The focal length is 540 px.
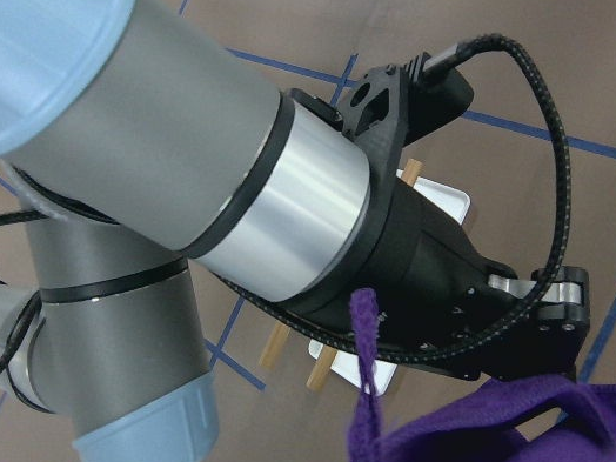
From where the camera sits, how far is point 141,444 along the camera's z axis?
0.872ft

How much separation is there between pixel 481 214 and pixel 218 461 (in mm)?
452

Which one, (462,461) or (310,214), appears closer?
(310,214)

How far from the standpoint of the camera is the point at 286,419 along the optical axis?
0.662m

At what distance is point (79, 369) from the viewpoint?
0.266m

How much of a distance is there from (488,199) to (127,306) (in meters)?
0.428

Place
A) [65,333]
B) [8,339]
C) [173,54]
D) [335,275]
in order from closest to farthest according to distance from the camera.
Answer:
[173,54]
[335,275]
[65,333]
[8,339]

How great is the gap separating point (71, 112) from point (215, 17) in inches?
31.56

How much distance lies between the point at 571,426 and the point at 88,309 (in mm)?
226

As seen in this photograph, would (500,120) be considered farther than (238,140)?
Yes

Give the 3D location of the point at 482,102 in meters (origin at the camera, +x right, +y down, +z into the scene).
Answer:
(0.197, -0.144, 0.606)

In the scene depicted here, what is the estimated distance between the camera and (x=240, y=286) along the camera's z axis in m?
0.224

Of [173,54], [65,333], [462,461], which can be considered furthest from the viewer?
[65,333]

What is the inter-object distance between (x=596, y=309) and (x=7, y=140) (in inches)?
19.63

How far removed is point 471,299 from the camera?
0.227m

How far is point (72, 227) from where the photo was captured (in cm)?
25.6

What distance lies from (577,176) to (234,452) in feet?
1.687

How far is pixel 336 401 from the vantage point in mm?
630

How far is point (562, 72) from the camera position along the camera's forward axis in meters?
0.563

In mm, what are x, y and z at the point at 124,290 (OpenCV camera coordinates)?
(-88, 29, 263)

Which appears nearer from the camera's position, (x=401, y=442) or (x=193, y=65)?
(x=193, y=65)

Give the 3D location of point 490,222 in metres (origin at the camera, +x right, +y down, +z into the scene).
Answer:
(0.193, -0.009, 0.573)

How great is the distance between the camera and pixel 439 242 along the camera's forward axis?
0.734 ft
